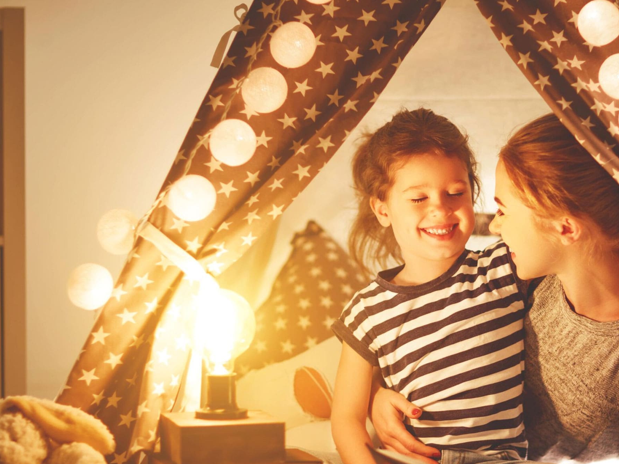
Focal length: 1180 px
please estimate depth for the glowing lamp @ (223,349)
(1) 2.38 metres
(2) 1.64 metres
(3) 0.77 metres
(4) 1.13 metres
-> (2)
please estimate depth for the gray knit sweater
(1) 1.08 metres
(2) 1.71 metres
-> (2)
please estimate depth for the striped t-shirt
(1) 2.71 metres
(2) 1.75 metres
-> (2)
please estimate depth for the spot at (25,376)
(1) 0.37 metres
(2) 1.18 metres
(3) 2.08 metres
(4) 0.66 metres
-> (3)
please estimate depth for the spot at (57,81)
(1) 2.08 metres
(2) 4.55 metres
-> (1)
